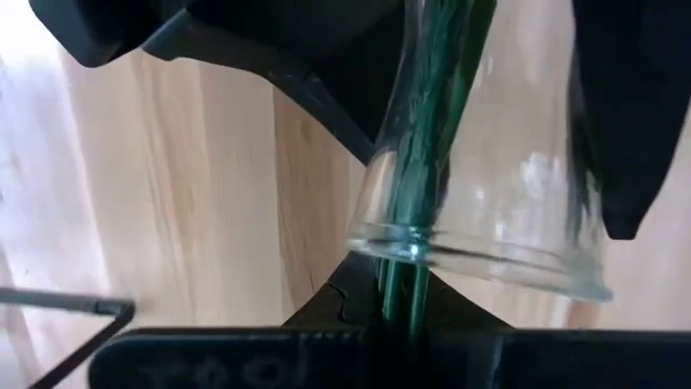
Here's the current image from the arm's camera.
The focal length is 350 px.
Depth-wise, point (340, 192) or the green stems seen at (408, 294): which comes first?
green stems seen at (408, 294)

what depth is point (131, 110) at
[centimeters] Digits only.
22.3

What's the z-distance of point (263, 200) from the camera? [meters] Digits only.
0.219

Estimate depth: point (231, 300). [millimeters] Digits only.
243

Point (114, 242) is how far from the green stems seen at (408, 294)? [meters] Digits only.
0.260

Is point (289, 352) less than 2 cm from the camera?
No.

